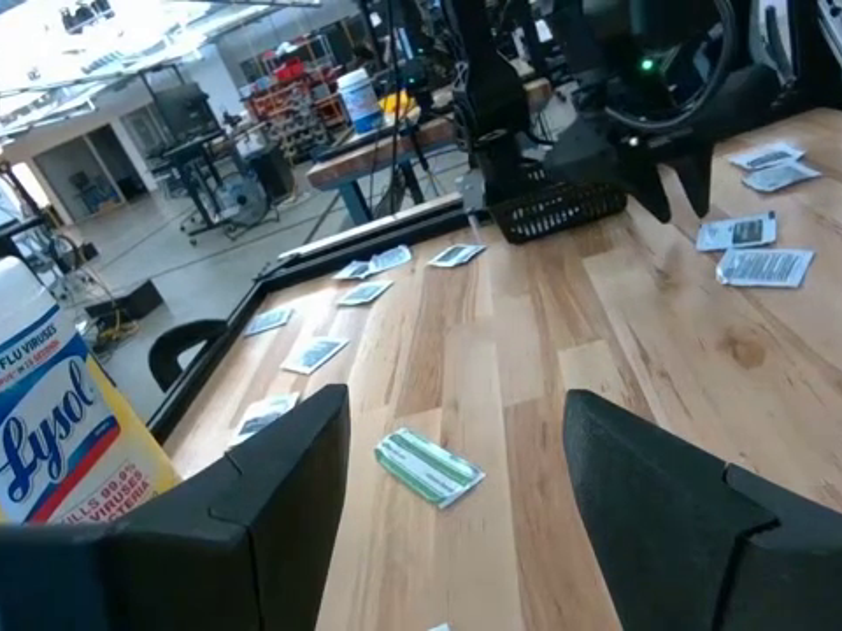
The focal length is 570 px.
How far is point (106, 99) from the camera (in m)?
4.68
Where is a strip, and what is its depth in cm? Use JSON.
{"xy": [427, 465], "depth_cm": 36.7}
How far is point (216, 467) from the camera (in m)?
0.07
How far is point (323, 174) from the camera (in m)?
1.52
